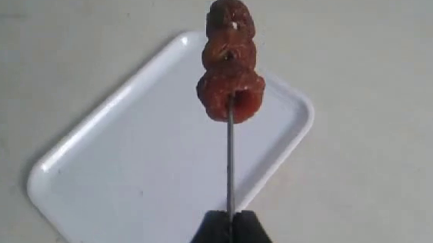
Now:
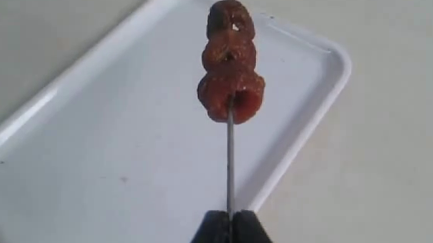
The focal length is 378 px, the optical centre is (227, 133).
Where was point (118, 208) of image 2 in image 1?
[135, 211]
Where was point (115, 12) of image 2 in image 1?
[144, 55]
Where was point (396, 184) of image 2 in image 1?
[333, 211]
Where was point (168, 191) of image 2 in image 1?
[170, 202]
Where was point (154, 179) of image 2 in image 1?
[161, 192]
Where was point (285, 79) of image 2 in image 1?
[266, 121]
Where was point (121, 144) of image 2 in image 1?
[140, 163]
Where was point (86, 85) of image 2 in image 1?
[119, 115]
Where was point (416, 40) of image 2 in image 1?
[374, 95]
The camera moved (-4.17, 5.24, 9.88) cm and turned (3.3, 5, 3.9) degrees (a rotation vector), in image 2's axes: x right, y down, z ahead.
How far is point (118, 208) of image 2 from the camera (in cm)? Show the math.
Match in image 1: (135, 211)
Lens distortion: small
Without the rotation = (135, 211) rotated by (-3.3, -5, -3.9) degrees = (104, 244)
Parallax in y = 244 − 208 = 36 px
Pixels from centre = 244 − 133 = 111 px
Depth = (focal length × move down − pixels from centre × move ahead) / parallax = (378 × 5.24 − 111 × 9.88) / 36 = (1980.72 − 1096.68) / 36 = 884.04 / 36 = 24.6 cm
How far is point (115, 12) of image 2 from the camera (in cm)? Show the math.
Match in image 1: (144, 55)
Lens distortion: small
Without the rotation = (144, 55) rotated by (-3.3, -5, -3.9) degrees = (105, 83)
Parallax in y = 83 − 12 = 71 px
Pixels from centre = 83 − 133 = -50 px
Depth = (focal length × move down − pixels from centre × move ahead) / parallax = (378 × 5.24 − (-50) × 9.88) / 71 = (1980.72 − (-494)) / 71 = 2474.72 / 71 = 34.9 cm
